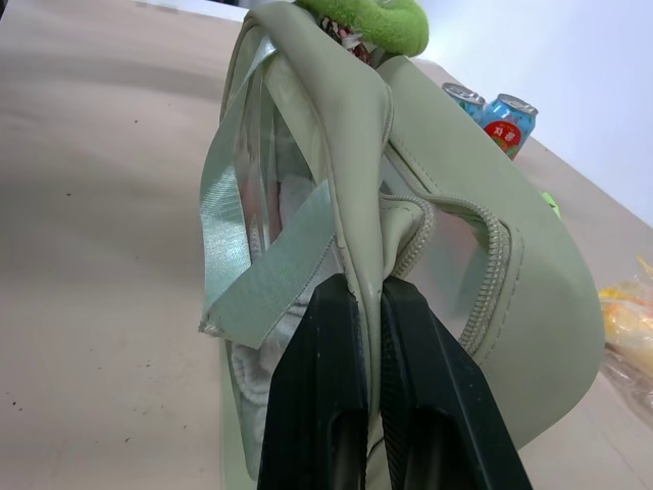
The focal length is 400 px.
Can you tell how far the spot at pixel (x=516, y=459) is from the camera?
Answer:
5.7 cm
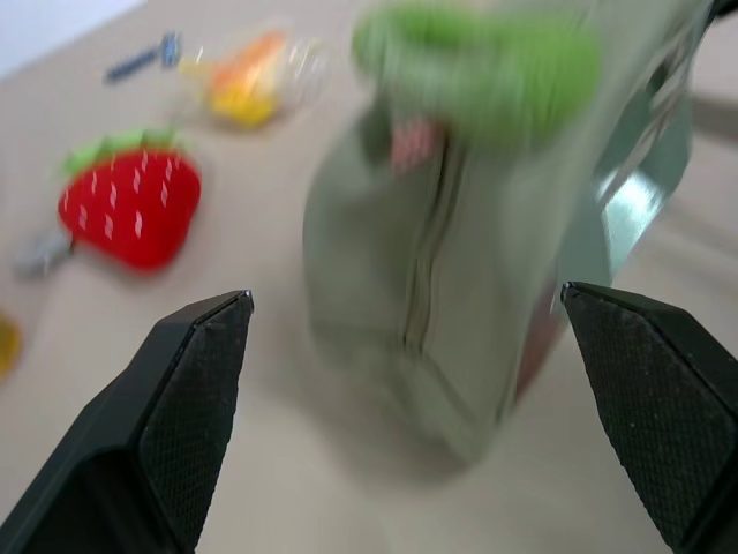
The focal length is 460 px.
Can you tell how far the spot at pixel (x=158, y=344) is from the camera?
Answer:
7.2 cm
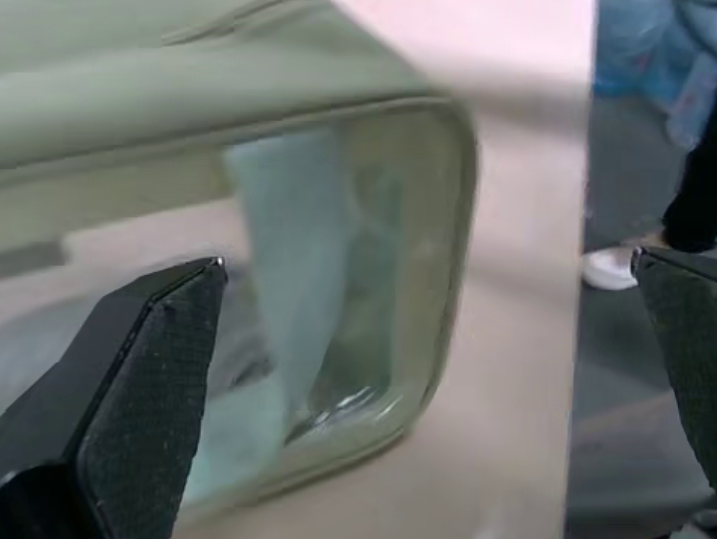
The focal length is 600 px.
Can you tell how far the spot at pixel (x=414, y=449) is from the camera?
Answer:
23.1 cm
